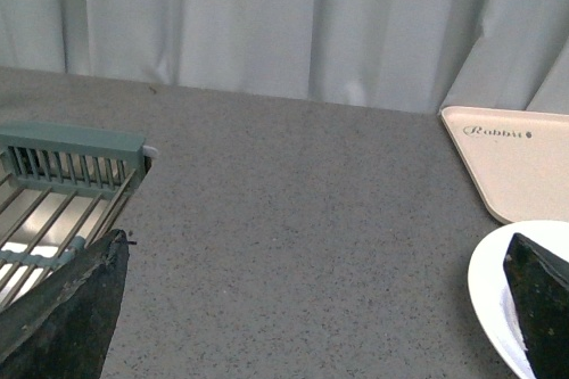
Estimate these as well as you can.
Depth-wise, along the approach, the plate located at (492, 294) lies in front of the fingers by 18.9 cm.
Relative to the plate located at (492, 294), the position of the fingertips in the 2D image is higher.
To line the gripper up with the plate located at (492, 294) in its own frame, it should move 17.3 cm right and 21.3 cm down.
